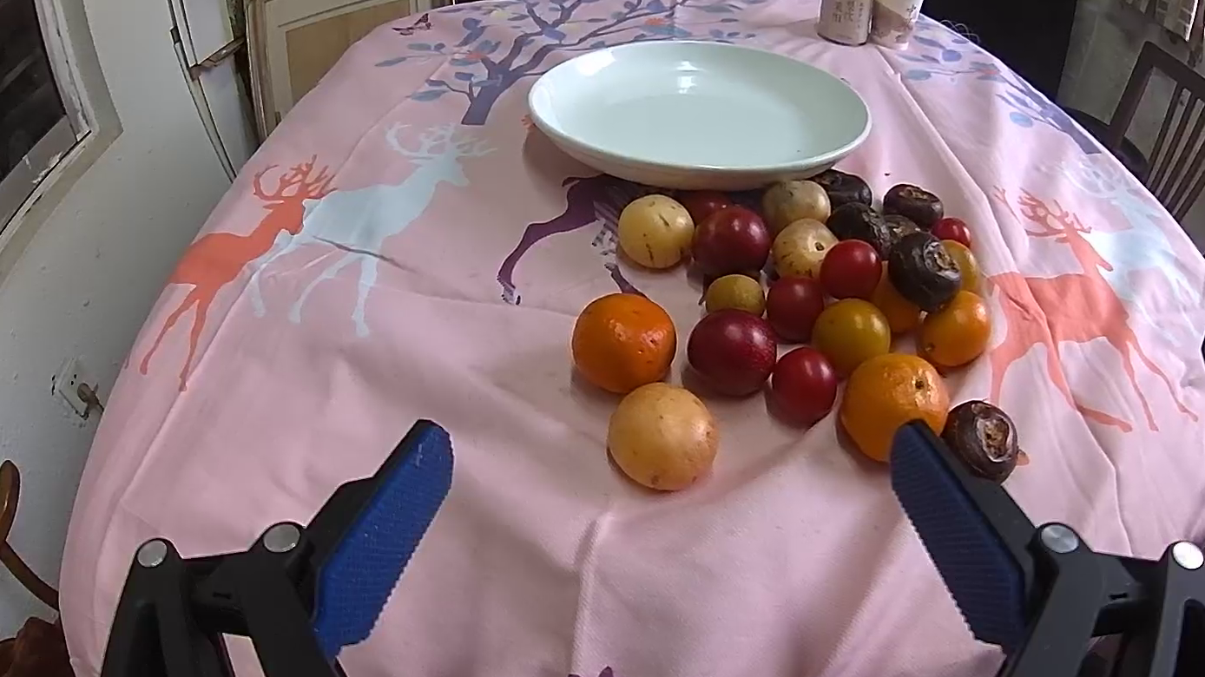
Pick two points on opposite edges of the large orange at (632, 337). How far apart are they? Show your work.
True size: about 4.5 cm
Opposite edges: (574, 361), (672, 322)
Size in pixels = sqrt((672 - 574)^2 + (361 - 322)^2) = 105 px
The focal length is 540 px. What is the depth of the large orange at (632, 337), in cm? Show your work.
Distance = focal length * true size / size in pixels = 540 * 4.5 / 105 = 23.1 cm
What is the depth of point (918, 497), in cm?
9.3
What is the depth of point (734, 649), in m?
0.14
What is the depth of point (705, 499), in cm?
19.7
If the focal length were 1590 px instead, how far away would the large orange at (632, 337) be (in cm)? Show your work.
Distance = focal length * true size / size in pixels = 1590 * 4.5 / 105 = 68.1 cm
